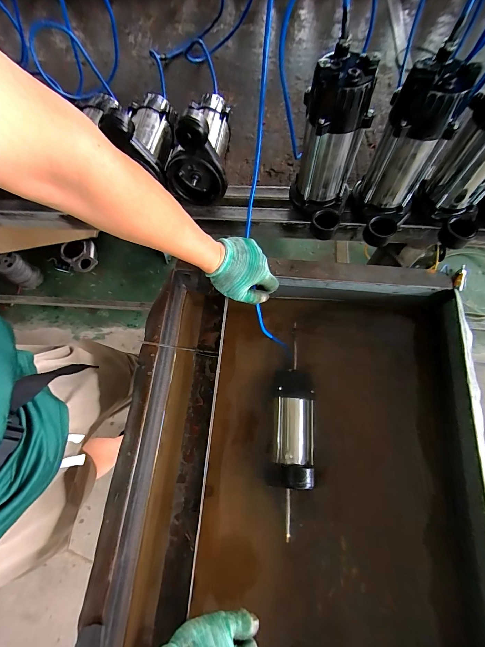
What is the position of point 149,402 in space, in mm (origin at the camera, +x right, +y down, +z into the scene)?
(-166, 143, 482)

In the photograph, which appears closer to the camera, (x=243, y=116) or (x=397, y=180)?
(x=397, y=180)

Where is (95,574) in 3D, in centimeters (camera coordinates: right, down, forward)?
(-21.4, 36.6, 38.5)

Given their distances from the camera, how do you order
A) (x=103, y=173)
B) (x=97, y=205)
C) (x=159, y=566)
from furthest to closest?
1. (x=159, y=566)
2. (x=97, y=205)
3. (x=103, y=173)

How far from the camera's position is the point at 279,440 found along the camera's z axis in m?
0.541

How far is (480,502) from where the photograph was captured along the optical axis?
401 millimetres

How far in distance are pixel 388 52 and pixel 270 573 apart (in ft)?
4.637

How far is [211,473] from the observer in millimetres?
596

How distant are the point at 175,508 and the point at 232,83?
101.5 centimetres

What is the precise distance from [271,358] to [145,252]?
3.801ft

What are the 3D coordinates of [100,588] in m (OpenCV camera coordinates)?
(-0.202, 0.378, 0.375)

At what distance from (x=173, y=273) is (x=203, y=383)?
9.17 inches

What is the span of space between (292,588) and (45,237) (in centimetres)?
161.9

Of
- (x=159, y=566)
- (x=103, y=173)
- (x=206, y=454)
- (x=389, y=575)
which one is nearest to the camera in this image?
(x=103, y=173)

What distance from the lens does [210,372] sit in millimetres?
477

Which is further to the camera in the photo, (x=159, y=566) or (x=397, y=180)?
(x=159, y=566)

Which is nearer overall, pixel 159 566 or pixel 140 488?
pixel 140 488

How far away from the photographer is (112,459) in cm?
92.9

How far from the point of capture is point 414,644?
16.73 inches

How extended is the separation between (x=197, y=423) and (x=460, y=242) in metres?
0.590

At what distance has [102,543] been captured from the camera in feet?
1.308

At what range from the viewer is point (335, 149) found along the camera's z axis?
457 mm

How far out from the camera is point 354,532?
524 millimetres
